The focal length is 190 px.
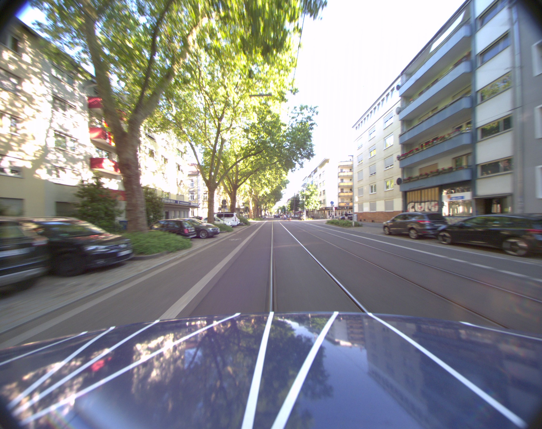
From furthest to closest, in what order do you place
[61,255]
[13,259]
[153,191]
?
[153,191] → [61,255] → [13,259]

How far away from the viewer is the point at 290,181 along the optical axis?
69.2m

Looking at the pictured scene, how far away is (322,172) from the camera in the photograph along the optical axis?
189ft

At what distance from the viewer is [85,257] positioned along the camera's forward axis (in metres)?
5.24

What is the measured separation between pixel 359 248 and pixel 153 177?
29330 mm

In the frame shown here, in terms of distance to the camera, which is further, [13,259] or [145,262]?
[145,262]

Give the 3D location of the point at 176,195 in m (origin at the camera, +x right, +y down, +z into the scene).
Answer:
(-16.93, -3.78, 33.71)

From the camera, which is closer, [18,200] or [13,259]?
[13,259]

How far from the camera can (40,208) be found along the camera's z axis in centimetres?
1393

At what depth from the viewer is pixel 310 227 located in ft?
79.2

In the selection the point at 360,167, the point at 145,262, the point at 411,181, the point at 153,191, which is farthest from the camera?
the point at 360,167

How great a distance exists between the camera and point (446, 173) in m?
15.8

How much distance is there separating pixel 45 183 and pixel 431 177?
31.7 meters

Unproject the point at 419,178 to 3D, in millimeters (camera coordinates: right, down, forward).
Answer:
(14435, -3680, 18653)

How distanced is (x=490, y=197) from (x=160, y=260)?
20614mm

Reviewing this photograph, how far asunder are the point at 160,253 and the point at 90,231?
2330mm

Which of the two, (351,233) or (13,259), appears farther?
(351,233)

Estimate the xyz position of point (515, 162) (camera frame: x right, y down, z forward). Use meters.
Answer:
(14.82, -3.27, 11.56)

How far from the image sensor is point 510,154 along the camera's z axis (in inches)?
475

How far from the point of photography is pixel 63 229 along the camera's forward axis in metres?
5.77

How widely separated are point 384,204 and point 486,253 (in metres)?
18.6

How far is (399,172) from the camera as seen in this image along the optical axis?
22642 mm

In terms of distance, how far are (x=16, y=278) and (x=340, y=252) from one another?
9.09m
